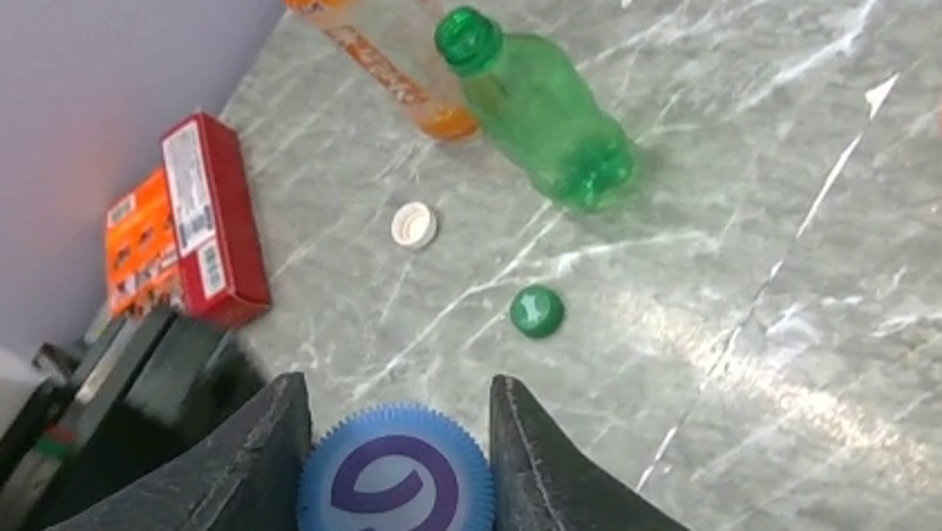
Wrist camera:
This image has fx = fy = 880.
Is it false that the blue cap at (394,496) is closer to the camera than the green bottle at (529,97)?
A. no
B. yes
A

If the image's left-right axis were kept as is, which side of the blue cap at (394,496) would the green cap at (538,310) be on: left or right?
A. right
B. left
A

If the gripper ignored the item closer to the image's top edge, which of the green bottle at (529,97) or the green cap at (538,310) would it pick?
A. the green bottle
B. the green cap
B

If someone pokes the left side of the blue cap at (394,496) from the camera's perspective, does it slide farther or closer with respect to the green cap at (538,310)?
A. farther
B. closer
B

